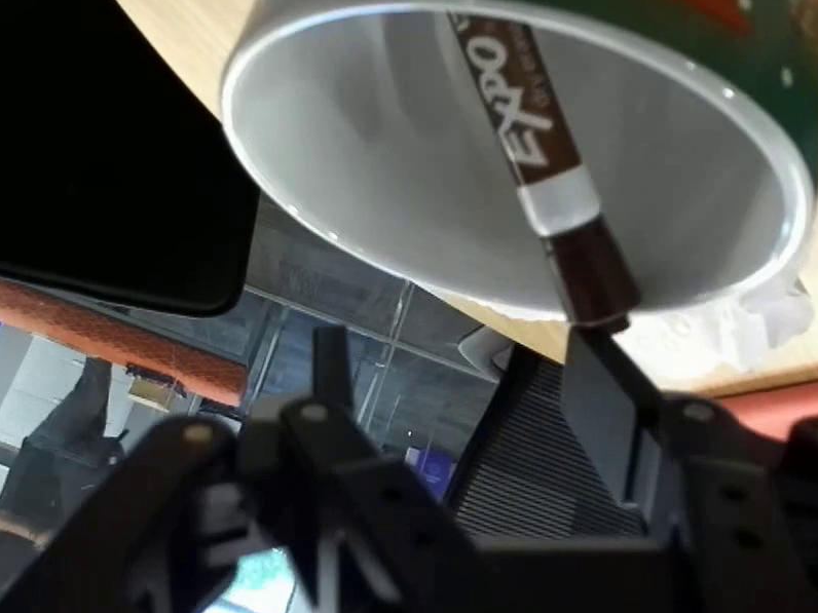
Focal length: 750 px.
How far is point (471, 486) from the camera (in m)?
1.006
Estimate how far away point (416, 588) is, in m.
0.078
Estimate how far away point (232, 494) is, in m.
0.115
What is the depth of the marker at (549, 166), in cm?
13.7
